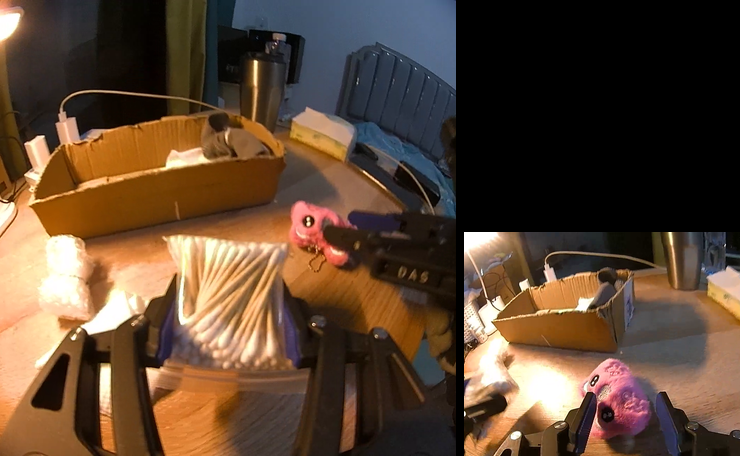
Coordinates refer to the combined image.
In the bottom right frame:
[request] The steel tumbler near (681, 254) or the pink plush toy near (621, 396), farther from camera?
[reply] The steel tumbler.
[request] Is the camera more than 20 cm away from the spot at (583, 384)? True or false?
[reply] False.
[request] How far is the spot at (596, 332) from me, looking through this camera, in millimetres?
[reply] ~175 mm.
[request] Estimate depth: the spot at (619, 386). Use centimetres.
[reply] ~12.0 cm.
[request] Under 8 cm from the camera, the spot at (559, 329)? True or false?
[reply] False.
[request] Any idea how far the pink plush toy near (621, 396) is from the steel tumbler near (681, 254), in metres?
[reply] ~0.276 m.
